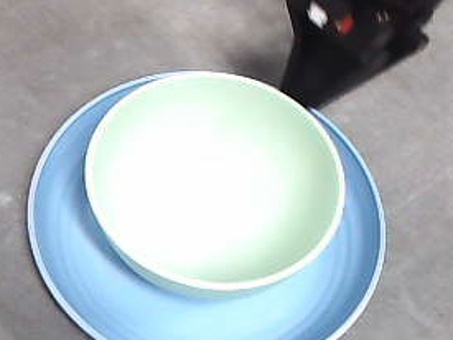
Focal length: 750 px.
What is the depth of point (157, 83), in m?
0.418
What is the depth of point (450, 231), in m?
0.454
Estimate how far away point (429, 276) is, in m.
0.437
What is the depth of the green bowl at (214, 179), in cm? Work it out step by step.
True size ~ 13.4 cm
Edges: (110, 241), (318, 122)
Apparent size = sqrt((318 - 110)**2 + (241 - 122)**2) = 240 px
Distance = focal length * true size / apparent size = 750 * 13.4 / 240 = 41.9 cm
